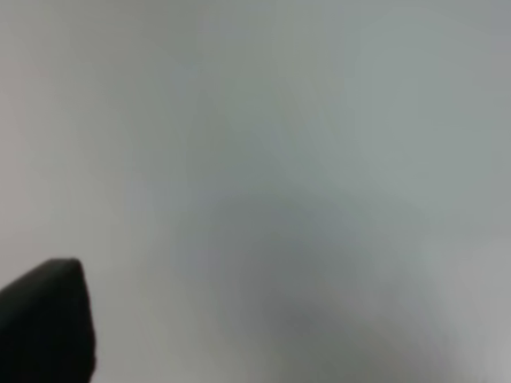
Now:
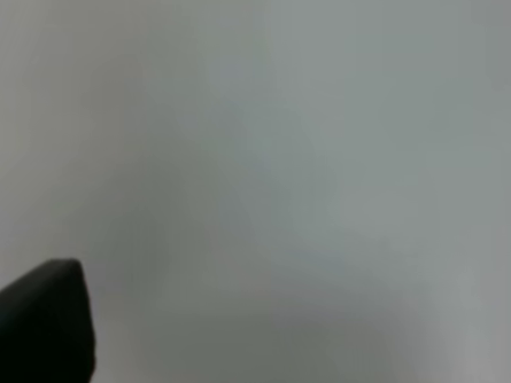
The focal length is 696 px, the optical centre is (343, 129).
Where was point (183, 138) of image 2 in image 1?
[220, 224]
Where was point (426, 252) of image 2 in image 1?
[487, 347]
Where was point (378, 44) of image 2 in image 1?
[435, 125]
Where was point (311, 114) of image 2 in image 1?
[359, 202]
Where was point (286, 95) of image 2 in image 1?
[330, 182]
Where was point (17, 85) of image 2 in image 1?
[33, 165]
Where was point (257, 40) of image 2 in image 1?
[293, 119]
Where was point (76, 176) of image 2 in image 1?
[113, 259]
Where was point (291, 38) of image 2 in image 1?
[331, 117]
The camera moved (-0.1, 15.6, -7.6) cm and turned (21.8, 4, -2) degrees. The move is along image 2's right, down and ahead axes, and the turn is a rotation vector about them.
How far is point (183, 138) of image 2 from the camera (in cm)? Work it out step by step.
In image 1: (220, 224)
Lens distortion: small
Corrected for the turn = (220, 224) rotated by (-21.8, -4, 2) degrees = (139, 522)
Disparity in y = 522 - 138 = 384 px
Pixels from centre = 522 - 129 = 393 px
Depth = (focal length * move down - pixels from centre * move ahead) / disparity = (696 * 15.6 - 393 * (-7.6)) / 384 = (10857.6 - (-2986.8)) / 384 = 13844.4 / 384 = 36.1 cm
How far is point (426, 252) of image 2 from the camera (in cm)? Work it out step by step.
In image 1: (487, 347)
Lens distortion: small
Corrected for the turn = (487, 347) rotated by (-21.8, -4, 2) degrees = (449, 696)
Disparity in y = 696 - 252 = 444 px
Pixels from centre = 696 - 129 = 567 px
Depth = (focal length * move down - pixels from centre * move ahead) / disparity = (696 * 15.6 - 567 * (-7.6)) / 444 = (10857.6 - (-4309.2)) / 444 = 15166.8 / 444 = 34.2 cm
